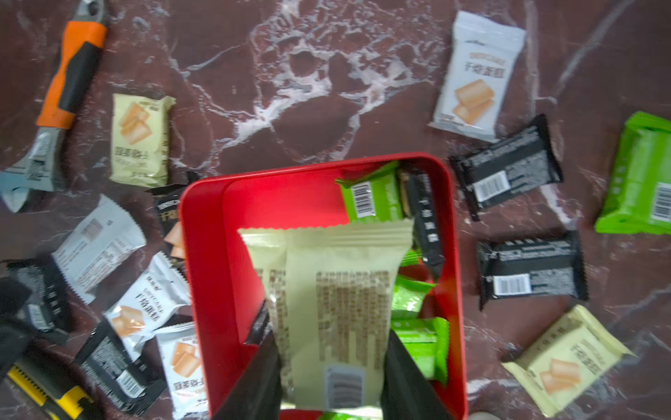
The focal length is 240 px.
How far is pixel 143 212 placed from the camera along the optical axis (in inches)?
8.99

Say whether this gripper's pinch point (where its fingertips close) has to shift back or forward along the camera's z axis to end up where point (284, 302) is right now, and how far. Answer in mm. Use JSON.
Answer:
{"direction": "back", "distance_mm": 21}

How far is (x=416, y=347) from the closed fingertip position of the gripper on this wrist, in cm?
12.6

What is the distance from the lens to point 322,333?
76mm

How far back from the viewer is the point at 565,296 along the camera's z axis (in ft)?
0.676

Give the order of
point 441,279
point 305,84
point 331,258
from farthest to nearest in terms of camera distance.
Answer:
point 305,84, point 441,279, point 331,258

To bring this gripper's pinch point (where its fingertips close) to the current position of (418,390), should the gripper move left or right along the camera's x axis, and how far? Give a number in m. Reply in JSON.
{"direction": "right", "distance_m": 0.023}

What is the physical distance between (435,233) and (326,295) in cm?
11.3

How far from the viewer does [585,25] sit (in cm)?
18.8

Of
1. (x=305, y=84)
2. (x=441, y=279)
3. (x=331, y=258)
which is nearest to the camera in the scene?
(x=331, y=258)

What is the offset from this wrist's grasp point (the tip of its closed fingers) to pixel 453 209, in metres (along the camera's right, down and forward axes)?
(0.078, -0.049, 0.055)

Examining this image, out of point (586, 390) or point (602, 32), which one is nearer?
point (602, 32)

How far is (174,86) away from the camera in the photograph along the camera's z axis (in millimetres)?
216

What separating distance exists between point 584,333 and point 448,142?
0.599ft

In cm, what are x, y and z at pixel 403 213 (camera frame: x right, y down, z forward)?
(6.0, 0.5, 19.1)

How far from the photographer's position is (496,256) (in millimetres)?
196

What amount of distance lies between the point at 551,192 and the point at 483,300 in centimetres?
10.3

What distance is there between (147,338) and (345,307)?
0.833ft

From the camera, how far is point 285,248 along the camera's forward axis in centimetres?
7.2

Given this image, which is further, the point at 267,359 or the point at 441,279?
the point at 441,279

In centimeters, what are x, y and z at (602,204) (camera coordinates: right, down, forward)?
(22.9, -0.1, 19.8)

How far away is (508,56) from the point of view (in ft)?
0.598

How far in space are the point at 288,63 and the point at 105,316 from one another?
0.960 feet

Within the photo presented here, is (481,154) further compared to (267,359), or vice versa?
(481,154)

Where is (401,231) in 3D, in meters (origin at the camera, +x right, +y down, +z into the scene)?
(0.021, 0.007, 0.069)

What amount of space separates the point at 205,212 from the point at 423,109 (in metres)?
0.199

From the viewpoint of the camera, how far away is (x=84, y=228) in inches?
8.43
